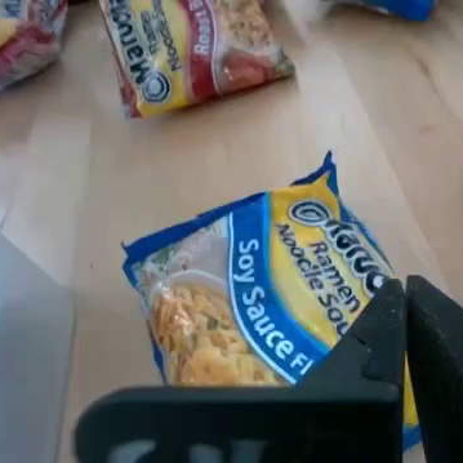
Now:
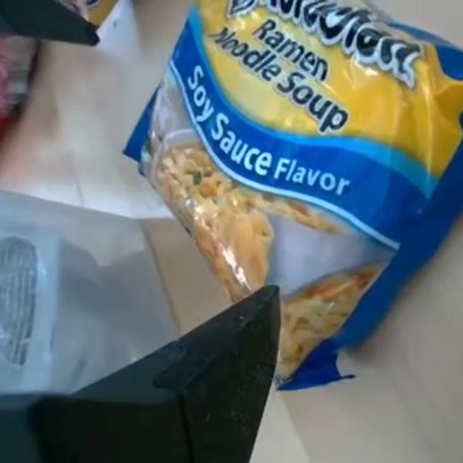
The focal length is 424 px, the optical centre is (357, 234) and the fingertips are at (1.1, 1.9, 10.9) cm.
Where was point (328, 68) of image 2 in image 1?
[359, 307]
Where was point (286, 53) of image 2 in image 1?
[330, 276]
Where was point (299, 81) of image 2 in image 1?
[335, 303]
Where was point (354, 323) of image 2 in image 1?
out of view
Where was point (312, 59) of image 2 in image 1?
[348, 293]
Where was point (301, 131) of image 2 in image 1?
[324, 341]
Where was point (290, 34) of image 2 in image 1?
[336, 263]
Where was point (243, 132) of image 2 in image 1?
[273, 312]
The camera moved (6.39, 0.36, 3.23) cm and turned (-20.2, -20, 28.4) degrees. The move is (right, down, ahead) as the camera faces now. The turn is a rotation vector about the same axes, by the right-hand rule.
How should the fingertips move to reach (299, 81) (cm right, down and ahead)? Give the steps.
In image 1: (335, 303)
Lens distortion: small
Without the rotation = (335, 303) rotated by (20.2, 20, -28.4) degrees = (482, 120)
Disparity in x = 482 - 299 = 183 px
Pixels from centre = 482 - 357 = 125 px
Depth = (focal length * move right - pixels from centre * move ahead) / disparity = (424 * 6.39 - 125 * 3.23) / 183 = (2709.36 - 403.75) / 183 = 2305.61 / 183 = 12.6 cm
Right of the camera = (x - centre x) * depth / focal length = (299 - 357) * 12.6 / 424 = -1.7 cm
Down from the camera = (y - centre y) * depth / focal length = (81 - 234) * 12.6 / 424 = -4.5 cm
Offset = (right, down, depth) - fingertips = (-1.7, -4.5, 12.6) - (1.1, 1.9, 10.9) = (-2.8, -6.4, 1.7) cm
Between the fingers? no
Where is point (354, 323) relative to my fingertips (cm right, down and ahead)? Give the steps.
In image 1: out of view, so can't triangulate
Depth by eye ≈ 11.8 cm
Right of the camera = (x - centre x) * depth / focal length = (354 - 357) * 11.8 / 424 = -0.1 cm
Down from the camera = (y - centre y) * depth / focal length = (323 - 234) * 11.8 / 424 = 2.5 cm
Offset = (right, down, depth) - fingertips = (-0.1, 2.5, 11.8) - (1.1, 1.9, 10.9) = (-1.2, 0.6, 0.9) cm
Between the fingers? maybe
